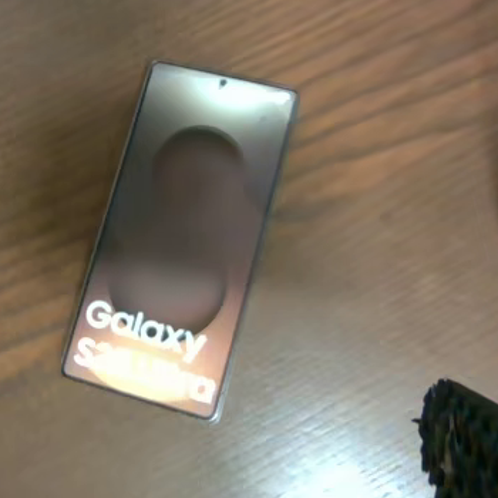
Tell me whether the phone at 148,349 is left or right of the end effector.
Easy: left.
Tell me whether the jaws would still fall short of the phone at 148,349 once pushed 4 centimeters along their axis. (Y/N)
Y
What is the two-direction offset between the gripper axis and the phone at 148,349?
It's 2.4 centimeters left and 6.7 centimeters down.
